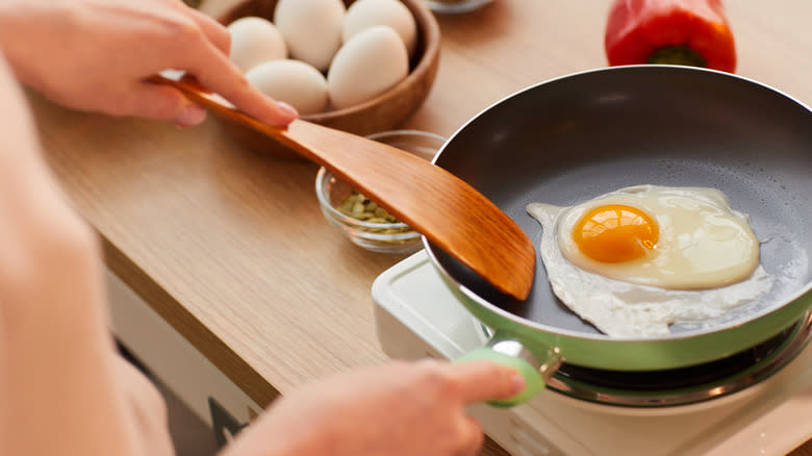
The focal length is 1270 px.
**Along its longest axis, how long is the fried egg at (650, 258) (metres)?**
Approximately 0.119m.

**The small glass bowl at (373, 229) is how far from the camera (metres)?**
Approximately 0.771m.

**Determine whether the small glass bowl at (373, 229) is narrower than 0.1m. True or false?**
True.

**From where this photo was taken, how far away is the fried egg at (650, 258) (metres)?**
Approximately 0.686m.

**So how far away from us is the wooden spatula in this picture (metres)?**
Approximately 0.664m.

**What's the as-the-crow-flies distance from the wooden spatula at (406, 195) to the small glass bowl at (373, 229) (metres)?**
Approximately 0.110m.

